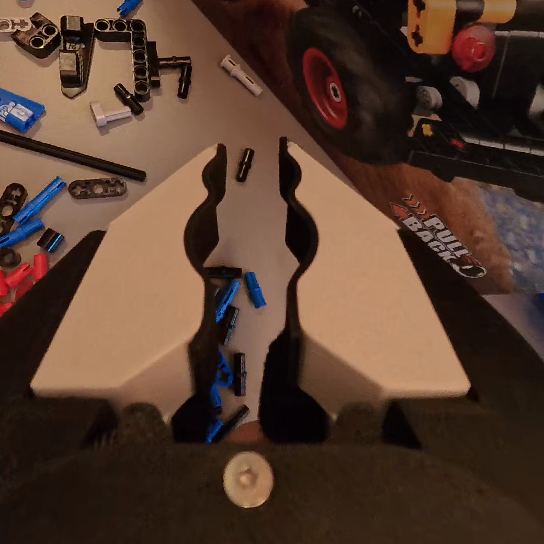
Looking through the camera, the surface at (99,485) is about 0.054 metres away.
As far as I can tell, the surface at (228,67) is 0.189 metres from the camera.
The direct distance between the surface at (228,67) and the surface at (353,409) works out to 0.174 metres.
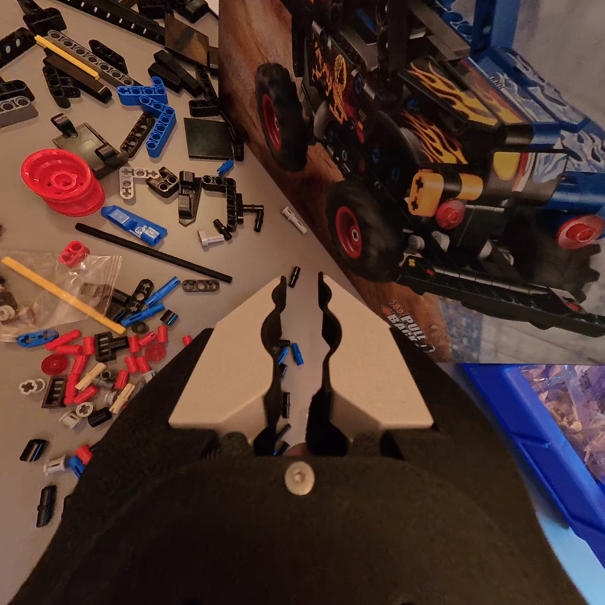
Looking through the camera, the black flame-painted truck near (425,147) is about 0.106 metres away.
As far as I can tell, the surface at (260,186) is 0.201 metres from the camera.
The direct distance between the surface at (540,492) and the black flame-painted truck near (425,147) works out to 0.304 metres.
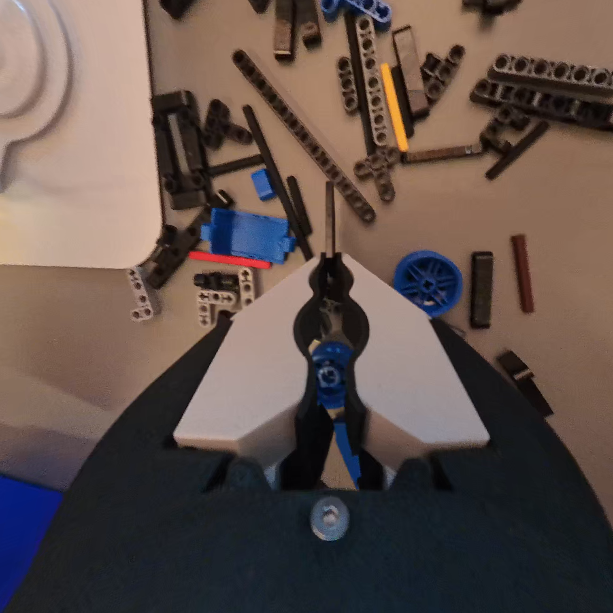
Looking through the camera, the white sheet near (50,113) is about 0.182 metres away.
As far as I can tell, the thin black axle near (329,218) is 0.142 metres from the camera.
The direct distance between the white sheet near (50,113) and the thin black axle near (329,218) works out to 0.165 metres.
